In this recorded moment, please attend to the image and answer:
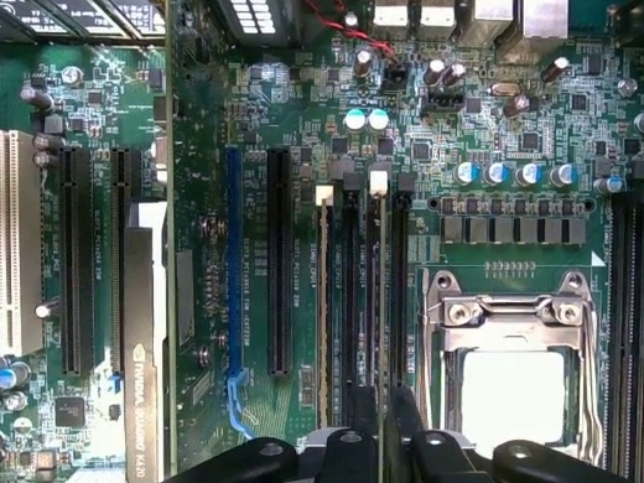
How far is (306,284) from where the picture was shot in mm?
201

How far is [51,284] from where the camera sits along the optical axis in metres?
0.20

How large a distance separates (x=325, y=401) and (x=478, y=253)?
8.8 centimetres

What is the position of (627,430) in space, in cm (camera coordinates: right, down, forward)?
(13.1, 8.1, 19.9)

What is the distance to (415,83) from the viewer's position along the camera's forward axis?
200 mm

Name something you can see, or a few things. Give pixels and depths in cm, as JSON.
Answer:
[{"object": "CPU socket", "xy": [515, 384], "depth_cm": 19.4}, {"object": "pale strip", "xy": [323, 296], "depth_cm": 19.5}, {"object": "slot latches", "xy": [379, 181], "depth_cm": 18.2}]

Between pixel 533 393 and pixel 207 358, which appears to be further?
pixel 533 393

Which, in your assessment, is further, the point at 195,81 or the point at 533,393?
the point at 533,393

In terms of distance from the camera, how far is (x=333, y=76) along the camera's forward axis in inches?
7.89

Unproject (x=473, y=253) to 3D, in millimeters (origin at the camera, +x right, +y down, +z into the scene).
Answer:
(63, 5, 200)

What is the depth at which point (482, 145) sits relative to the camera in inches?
7.87

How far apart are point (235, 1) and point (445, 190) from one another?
0.344ft

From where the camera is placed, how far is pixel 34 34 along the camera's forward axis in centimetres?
19.6

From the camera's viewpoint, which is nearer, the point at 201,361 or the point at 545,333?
the point at 201,361

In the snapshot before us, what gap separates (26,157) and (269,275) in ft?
0.34

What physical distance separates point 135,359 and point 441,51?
0.533ft

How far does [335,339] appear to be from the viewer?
199 millimetres

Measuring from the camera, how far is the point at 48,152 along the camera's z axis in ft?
0.64
